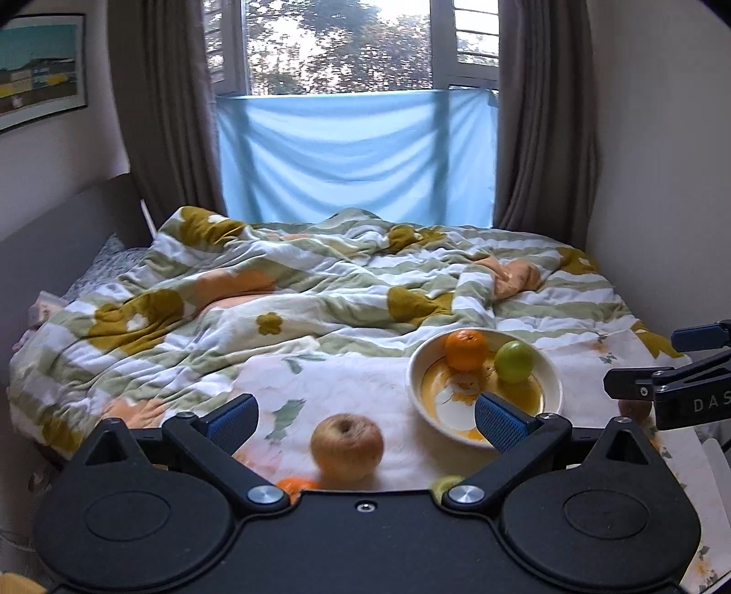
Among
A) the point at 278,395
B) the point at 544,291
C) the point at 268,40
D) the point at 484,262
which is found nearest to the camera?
the point at 278,395

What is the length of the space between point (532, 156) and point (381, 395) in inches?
50.79

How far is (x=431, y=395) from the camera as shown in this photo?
1.331 ft

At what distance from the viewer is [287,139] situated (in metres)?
1.39

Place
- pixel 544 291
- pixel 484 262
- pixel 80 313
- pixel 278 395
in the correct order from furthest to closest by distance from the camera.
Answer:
1. pixel 484 262
2. pixel 544 291
3. pixel 80 313
4. pixel 278 395

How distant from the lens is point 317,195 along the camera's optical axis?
1.54 m

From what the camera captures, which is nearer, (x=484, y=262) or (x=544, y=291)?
(x=544, y=291)

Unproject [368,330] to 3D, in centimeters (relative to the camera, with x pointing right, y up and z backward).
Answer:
(0.5, -2.9, -82.7)

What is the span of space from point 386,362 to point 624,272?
111.9 centimetres

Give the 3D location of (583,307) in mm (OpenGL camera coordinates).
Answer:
(627, 32, -839)

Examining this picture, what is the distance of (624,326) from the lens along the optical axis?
74.1cm

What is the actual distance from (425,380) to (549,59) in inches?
54.69

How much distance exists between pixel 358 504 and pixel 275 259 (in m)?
0.95

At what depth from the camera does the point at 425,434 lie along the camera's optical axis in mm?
366

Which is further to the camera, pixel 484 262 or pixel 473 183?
pixel 473 183

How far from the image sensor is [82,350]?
669 mm

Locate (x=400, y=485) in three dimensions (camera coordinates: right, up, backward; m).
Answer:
(0.035, -0.168, -0.315)

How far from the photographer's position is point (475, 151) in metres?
1.39

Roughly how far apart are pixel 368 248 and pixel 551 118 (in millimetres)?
980

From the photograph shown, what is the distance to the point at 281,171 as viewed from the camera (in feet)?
4.85

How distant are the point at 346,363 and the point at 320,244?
2.175ft

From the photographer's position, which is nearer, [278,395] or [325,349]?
[278,395]

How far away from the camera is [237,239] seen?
1.01 m
